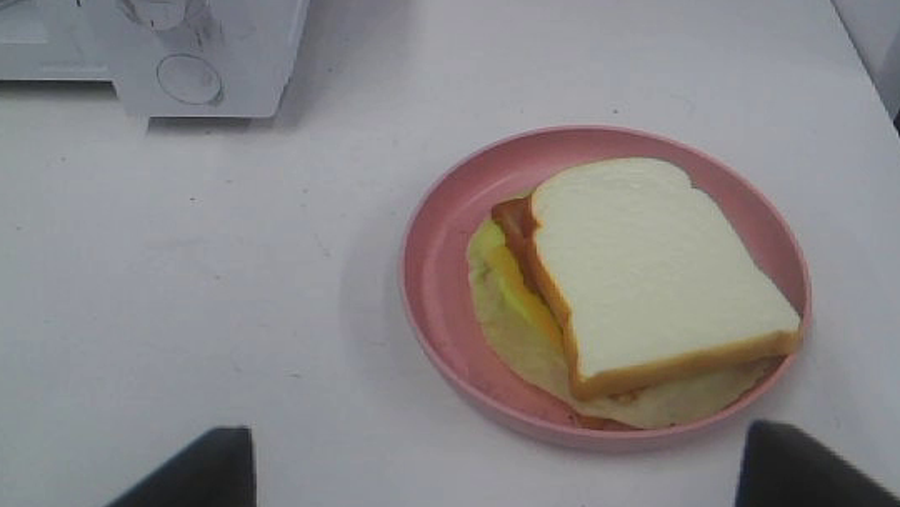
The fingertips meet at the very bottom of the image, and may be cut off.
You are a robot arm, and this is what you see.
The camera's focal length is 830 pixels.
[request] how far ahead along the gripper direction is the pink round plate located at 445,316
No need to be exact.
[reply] Ignoring sideways offset, the pink round plate located at 445,316 is ahead of the fingertips along the tool axis by 0.30 m.
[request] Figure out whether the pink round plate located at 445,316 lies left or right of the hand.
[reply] To line up with the pink round plate located at 445,316, the gripper must shift left.
